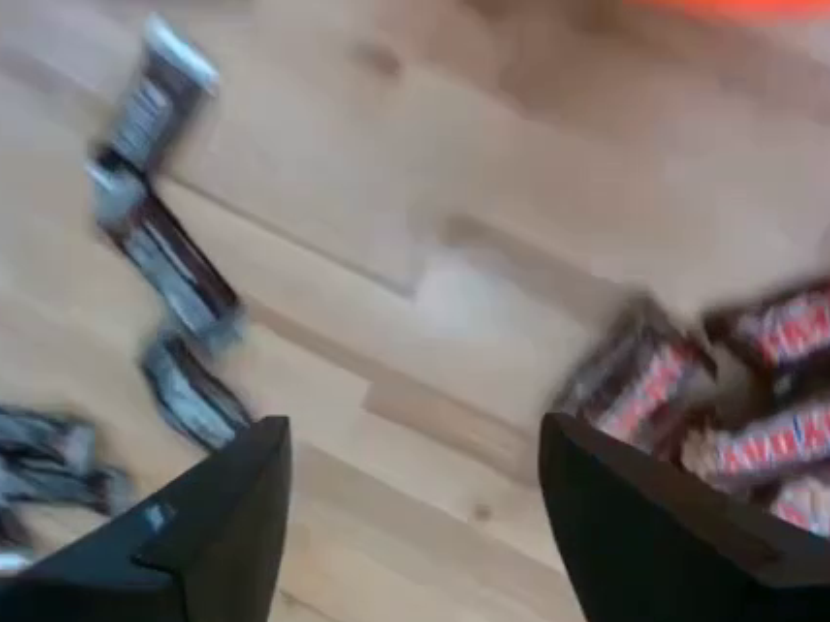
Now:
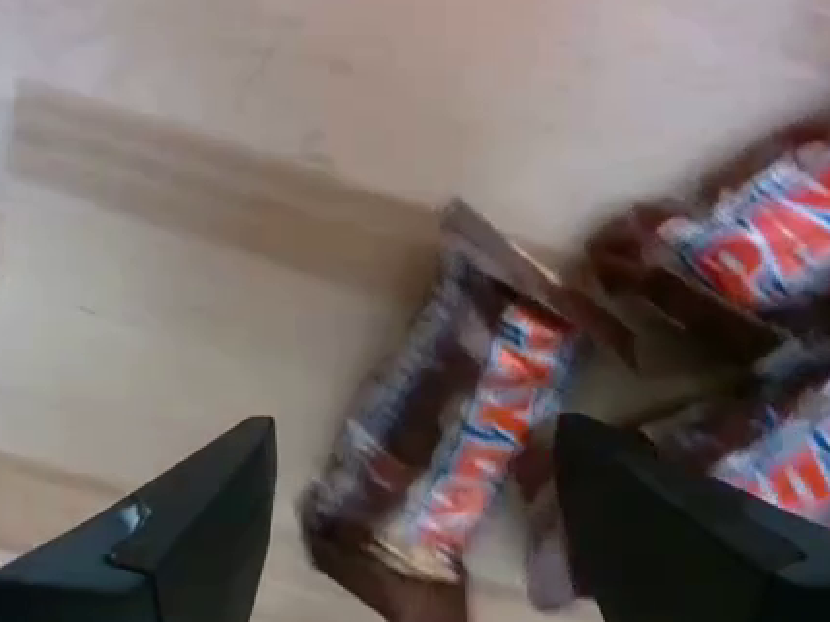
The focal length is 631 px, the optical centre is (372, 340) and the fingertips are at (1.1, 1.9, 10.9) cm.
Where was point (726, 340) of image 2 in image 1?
[760, 373]
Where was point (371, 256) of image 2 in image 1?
[601, 309]
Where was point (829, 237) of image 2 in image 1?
[812, 336]
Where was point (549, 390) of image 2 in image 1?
[674, 383]
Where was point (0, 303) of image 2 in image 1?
[421, 304]
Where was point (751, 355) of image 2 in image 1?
[770, 382]
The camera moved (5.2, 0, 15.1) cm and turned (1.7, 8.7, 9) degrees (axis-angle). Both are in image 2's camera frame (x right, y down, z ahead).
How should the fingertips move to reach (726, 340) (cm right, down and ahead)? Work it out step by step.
In image 1: (760, 373)
Lens distortion: too large to triangulate
Estimated depth ≈ 10.7 cm
Right of the camera = (x - centre x) · depth / focal length = (726 - 372) · 10.7 / 631 = 6.0 cm
Down from the camera = (y - centre y) · depth / focal length = (340 - 340) · 10.7 / 631 = 0.0 cm
From the fingertips = (right, down, depth) - fingertips = (6.0, 0.0, 10.7) - (1.1, 1.9, 10.9) = (4.9, -1.9, -0.2) cm
Would closing now pinch that exact spot? no
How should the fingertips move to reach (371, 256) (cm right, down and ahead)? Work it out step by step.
In image 1: (601, 309)
Lens distortion: small
Corrected for the turn = (601, 309) rotated by (-1.7, -8.7, -9) degrees = (492, 302)
Disparity in x = 492 - 371 = 121 px
Pixels from centre = 492 - 372 = 120 px
Depth = (focal length · move right - pixels from centre · move ahead) / disparity = (631 · 5.2 - 120 · 15.1) / 121 = (3281.2 - 1812) / 121 = 1469.2 / 121 = 12.1 cm
Right of the camera = (x - centre x) · depth / focal length = (371 - 372) · 12.1 / 631 = 0.0 cm
Down from the camera = (y - centre y) · depth / focal length = (256 - 340) · 12.1 / 631 = -1.6 cm
From the fingertips = (right, down, depth) - fingertips = (0.0, -1.6, 12.1) - (1.1, 1.9, 10.9) = (-1.1, -3.5, 1.2) cm
Would closing now pinch that exact spot? no
